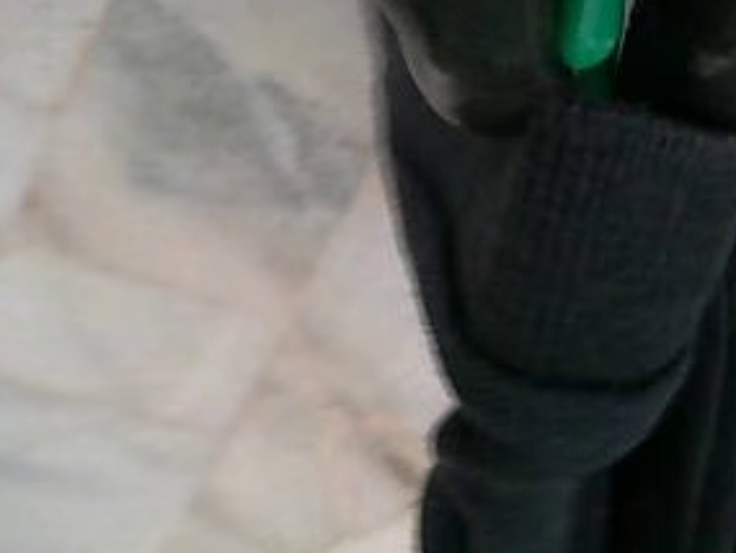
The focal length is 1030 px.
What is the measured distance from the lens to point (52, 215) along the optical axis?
0.88m

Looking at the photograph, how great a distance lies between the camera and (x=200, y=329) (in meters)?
0.93

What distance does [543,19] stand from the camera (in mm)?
68

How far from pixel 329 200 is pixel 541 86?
0.80 meters

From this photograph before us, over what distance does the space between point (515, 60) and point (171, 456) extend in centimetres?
96.8

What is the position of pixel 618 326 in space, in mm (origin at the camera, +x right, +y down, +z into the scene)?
(21, 4, 83)

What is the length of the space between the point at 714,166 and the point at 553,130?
0.01 m

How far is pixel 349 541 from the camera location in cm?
105.7

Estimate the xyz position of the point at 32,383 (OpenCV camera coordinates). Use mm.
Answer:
(-293, 93, 967)

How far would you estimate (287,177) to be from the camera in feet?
2.81

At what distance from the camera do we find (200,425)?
98.6cm

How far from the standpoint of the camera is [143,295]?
916mm

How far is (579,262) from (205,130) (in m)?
0.78

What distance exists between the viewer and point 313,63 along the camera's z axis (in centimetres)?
80.7

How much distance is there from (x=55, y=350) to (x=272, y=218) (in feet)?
0.77

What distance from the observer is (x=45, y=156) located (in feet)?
2.79

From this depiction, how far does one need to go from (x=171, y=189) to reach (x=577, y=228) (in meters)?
0.81

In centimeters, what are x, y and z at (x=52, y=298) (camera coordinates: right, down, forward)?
(-26.4, 1.7, 92.0)
